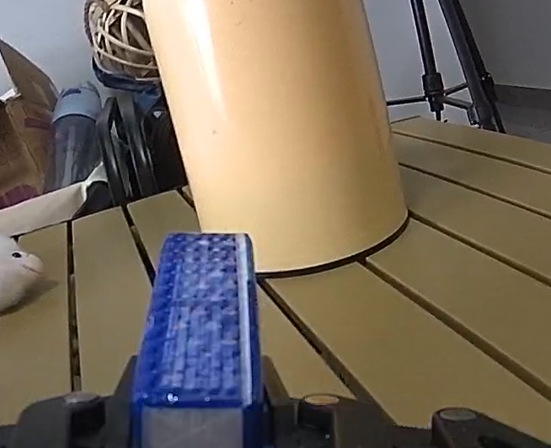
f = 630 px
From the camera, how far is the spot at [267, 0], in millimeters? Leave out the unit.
336
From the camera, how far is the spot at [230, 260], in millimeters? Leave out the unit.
143
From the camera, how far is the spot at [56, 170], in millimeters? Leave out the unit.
750
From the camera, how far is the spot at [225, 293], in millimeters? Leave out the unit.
129
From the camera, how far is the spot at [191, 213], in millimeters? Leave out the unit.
559
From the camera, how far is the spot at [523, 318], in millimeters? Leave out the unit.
278
